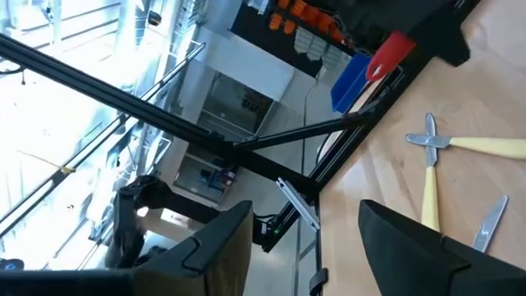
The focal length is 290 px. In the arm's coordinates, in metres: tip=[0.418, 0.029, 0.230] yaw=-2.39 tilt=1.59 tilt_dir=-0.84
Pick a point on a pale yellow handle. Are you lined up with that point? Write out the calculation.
Pale yellow handle: pixel (512, 148)
Spot straight below the gripper: right of the image
Gap right in the image ≈ 0.083 m (measured in the arm's xy plane; from this camera angle, the point appears left of the landing spot)
Gap up in the image ≈ 0.185 m
Image right, in the arm's axes = (cos(yaw), sin(yaw)) = (cos(-2.39), sin(-2.39)) = (-0.731, -0.683)
Image up, in the arm's axes = (-sin(yaw), cos(yaw)) = (0.683, -0.731)
Move = gap right × image right + gap up × image up = 0.083 × (-0.731, -0.683) + 0.185 × (0.683, -0.731) = (0.066, -0.192) m
Target = tip + move = (0.418, 0.029) + (0.066, -0.192) = (0.484, -0.163) m
Length of the move = √(0.066² + (-0.192)²) = 0.203 m
Lined up (within 0.02 m)? 0.203 ≥ 0.02, so no
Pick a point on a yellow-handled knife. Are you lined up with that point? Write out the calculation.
Yellow-handled knife: pixel (431, 192)
Spot straight below the gripper: right of the image
Gap right in the image ≈ -0.002 m
Gap up in the image ≈ 0.239 m
Image right, in the arm's axes = (cos(yaw), sin(yaw)) = (cos(-2.39), sin(-2.39)) = (-0.731, -0.683)
Image up, in the arm's axes = (-sin(yaw), cos(yaw)) = (0.683, -0.731)
Move = gap right × image right + gap up × image up = -0.002 × (-0.731, -0.683) + 0.239 × (0.683, -0.731) = (0.165, -0.173) m
Target = tip + move = (0.418, 0.029) + (0.165, -0.173) = (0.583, -0.144) m
Length of the move = √(0.165² + (-0.173)²) = 0.239 m
Lined up (within 0.02 m)? 0.239 ≥ 0.02, so no
